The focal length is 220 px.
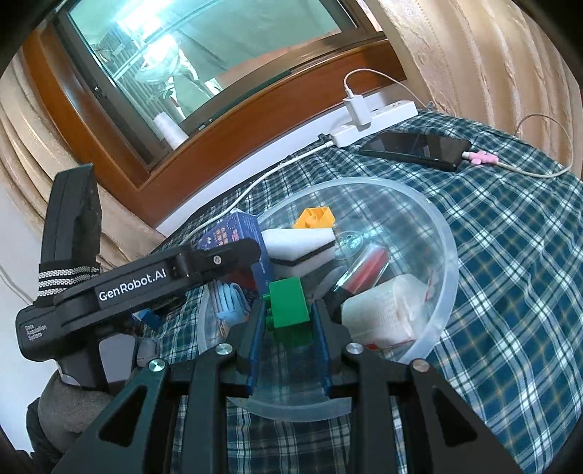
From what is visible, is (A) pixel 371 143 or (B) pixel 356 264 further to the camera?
(A) pixel 371 143

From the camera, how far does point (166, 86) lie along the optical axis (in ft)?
3.88

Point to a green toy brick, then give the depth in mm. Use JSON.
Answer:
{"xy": [288, 301], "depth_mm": 119}

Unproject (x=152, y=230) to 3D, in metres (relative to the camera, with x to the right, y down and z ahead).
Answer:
(-0.394, -0.056, 0.567)

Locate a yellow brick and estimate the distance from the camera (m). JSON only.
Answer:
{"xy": [315, 217], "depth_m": 0.226}

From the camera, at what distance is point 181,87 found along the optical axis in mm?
1184

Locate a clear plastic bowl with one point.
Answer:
[443,233]

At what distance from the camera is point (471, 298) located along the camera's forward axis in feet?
0.36

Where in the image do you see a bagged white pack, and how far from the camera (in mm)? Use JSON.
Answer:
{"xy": [383, 314], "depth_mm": 102}

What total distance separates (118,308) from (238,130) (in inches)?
18.71

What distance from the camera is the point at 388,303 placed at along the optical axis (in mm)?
102

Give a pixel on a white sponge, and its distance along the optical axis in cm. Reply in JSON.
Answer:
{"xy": [299, 241], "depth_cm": 18.1}

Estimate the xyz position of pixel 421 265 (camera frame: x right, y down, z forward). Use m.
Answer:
(0.103, 0.013, 0.149)

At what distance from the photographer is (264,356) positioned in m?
0.17

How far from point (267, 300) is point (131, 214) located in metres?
0.59

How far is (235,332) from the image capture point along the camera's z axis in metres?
0.09

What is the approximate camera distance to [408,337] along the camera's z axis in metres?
0.10

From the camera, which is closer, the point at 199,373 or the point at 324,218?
the point at 199,373

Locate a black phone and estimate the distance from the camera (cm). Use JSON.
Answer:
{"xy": [415, 150], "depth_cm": 23.8}

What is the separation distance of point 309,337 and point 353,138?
36.1 cm

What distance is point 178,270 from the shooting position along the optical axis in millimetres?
92

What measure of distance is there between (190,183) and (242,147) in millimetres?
165
